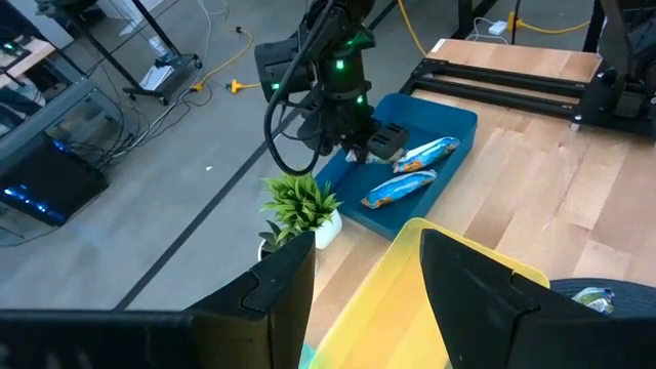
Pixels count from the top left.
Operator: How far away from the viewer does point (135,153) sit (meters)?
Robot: Its depth is about 2.630 meters.
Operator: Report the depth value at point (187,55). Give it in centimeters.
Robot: I'd say 315.8 centimeters.
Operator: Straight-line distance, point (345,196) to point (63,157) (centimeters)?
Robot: I get 245.4 centimeters.
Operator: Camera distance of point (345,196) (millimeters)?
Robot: The camera is 625 millimeters from point (345,196).
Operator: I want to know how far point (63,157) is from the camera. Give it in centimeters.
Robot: Its depth is about 222.5 centimeters.
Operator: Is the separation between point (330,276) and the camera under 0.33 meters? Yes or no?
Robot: No.
